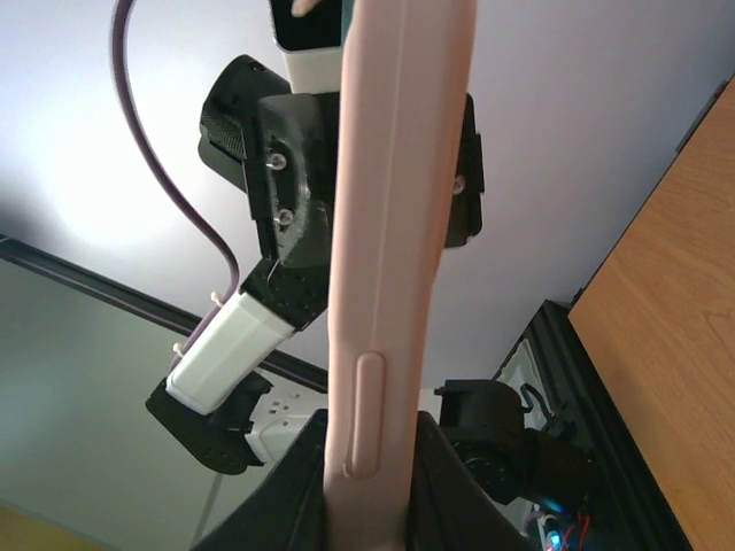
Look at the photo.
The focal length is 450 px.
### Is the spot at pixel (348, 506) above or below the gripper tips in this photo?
below

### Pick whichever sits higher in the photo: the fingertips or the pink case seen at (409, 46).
the pink case seen at (409, 46)

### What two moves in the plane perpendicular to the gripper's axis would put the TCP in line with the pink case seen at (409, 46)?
right by 0.003 m, up by 0.073 m

